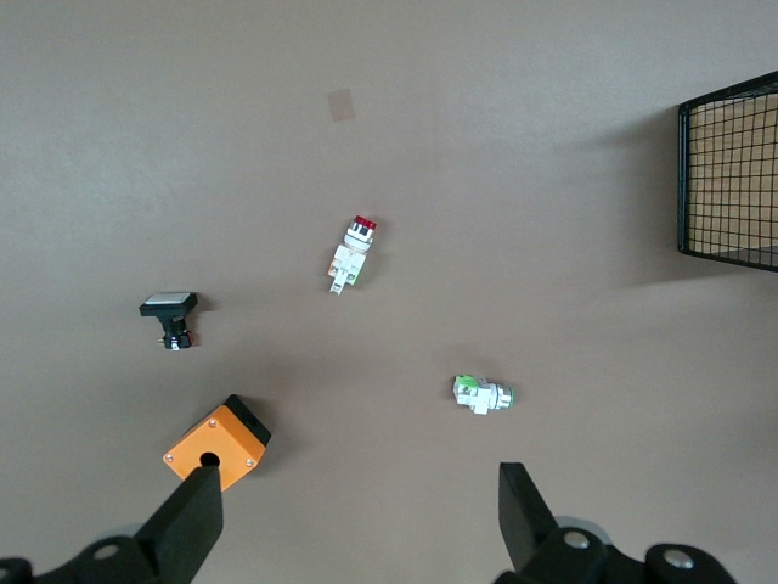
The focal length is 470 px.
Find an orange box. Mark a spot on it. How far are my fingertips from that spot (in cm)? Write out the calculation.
Where the fingertips would meet: at (363, 475), depth ≈ 16.4 cm
Orange box: at (231, 441), depth ≈ 49.6 cm
Ahead = object depth - fingertip depth = 49.6 - 16.4 = 33.2 cm
Right of the fingertips ≈ -16.0 cm
Down from the fingertips ≈ 9.0 cm
Straight-line distance = √(ahead² + right² + down²) = √(33.2² + (-16.0)² + 9.0²) = 37.9 cm
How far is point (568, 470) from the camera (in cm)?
57.3
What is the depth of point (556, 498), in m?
0.582
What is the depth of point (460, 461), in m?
0.571
